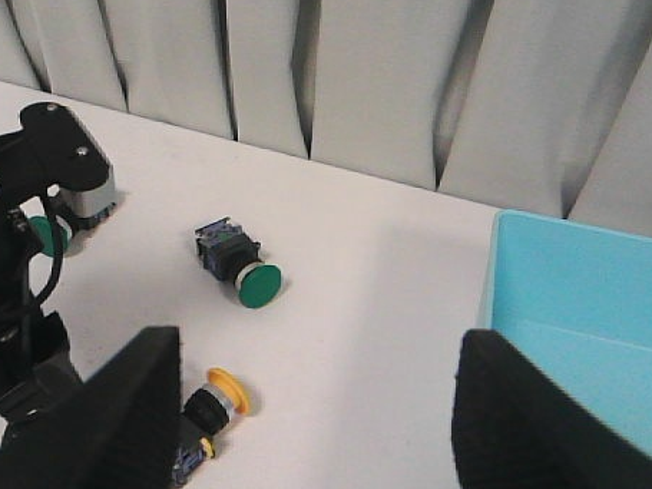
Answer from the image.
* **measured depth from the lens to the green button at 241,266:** 541 mm.
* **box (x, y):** 625,313
